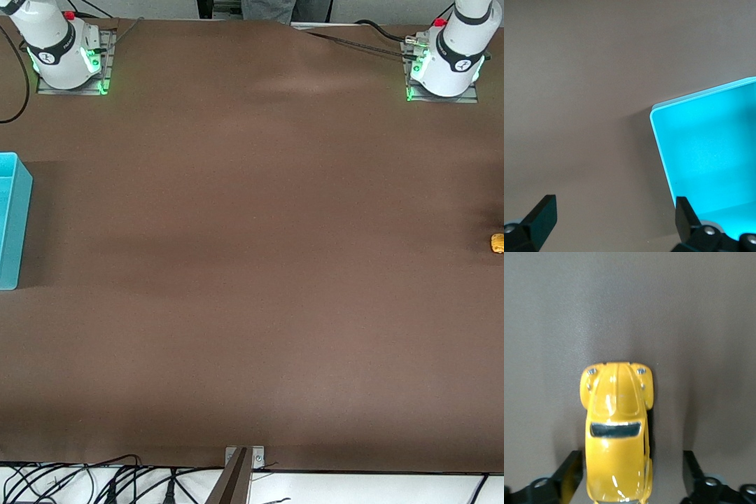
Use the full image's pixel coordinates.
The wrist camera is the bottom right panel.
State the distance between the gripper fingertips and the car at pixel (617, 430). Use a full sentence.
The gap from the gripper tips to the car at pixel (617, 430) is around 55 millimeters.
